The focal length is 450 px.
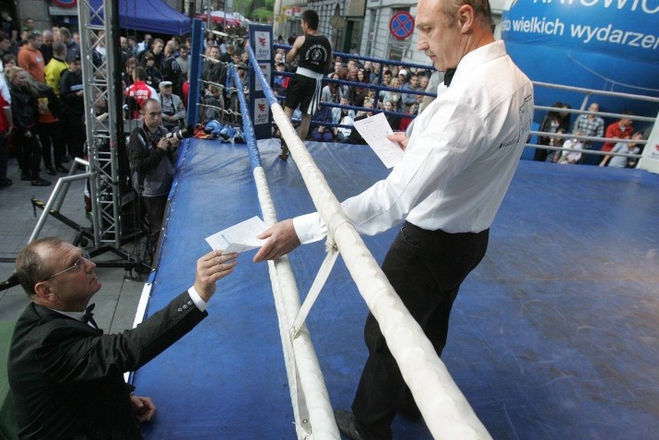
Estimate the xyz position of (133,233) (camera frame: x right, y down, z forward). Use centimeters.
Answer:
(-252, 18, 567)

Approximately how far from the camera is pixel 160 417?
184 cm

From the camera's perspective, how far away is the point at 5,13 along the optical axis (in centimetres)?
1119

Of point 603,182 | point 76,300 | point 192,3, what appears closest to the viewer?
point 76,300

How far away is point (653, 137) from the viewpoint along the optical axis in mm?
6788

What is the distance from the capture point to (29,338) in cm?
139

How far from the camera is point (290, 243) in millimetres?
1323

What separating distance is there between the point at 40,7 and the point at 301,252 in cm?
1469

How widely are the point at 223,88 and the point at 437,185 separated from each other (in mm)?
6637

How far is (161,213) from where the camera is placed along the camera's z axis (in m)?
5.02

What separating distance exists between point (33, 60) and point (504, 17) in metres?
8.86

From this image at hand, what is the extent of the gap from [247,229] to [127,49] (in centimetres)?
1100

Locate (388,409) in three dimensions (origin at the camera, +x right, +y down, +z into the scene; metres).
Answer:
(0.22, 0.70, 1.68)

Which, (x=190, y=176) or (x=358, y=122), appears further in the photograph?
(x=190, y=176)

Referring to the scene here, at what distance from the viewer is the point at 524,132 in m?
1.47

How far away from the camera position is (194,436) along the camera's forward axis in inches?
70.2

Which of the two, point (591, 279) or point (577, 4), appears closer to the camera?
point (591, 279)

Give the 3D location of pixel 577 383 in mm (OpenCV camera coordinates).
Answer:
(1261, 833, 2373)

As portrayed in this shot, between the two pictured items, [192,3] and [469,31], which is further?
[192,3]

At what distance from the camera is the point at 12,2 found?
1251 cm

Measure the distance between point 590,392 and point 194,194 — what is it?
3.27 meters

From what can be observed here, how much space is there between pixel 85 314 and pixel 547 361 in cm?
229

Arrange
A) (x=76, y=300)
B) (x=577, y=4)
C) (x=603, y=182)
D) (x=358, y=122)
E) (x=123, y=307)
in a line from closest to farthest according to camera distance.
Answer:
(x=76, y=300) → (x=358, y=122) → (x=123, y=307) → (x=603, y=182) → (x=577, y=4)
